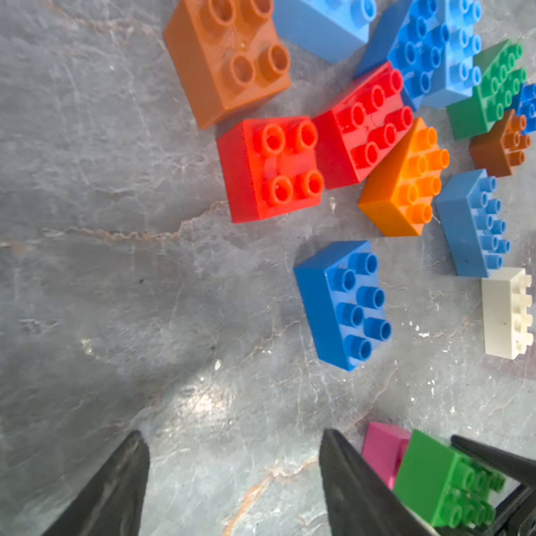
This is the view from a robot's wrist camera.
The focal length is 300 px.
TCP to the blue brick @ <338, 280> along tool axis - 47 mm
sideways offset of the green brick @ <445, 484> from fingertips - right 93 mm
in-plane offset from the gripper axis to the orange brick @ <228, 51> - left 1 mm and up 103 mm
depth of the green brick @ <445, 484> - 130 mm
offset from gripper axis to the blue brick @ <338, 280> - right 44 mm and up 29 mm
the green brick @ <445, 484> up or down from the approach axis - down
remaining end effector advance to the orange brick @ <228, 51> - 51 mm
